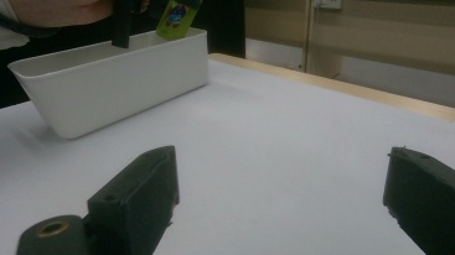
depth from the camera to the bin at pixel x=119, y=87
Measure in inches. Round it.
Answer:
15in
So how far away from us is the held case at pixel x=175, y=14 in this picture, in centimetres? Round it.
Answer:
44cm
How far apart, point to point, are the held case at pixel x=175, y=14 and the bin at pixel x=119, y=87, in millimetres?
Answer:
158mm
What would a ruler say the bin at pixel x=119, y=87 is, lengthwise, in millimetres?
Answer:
261mm
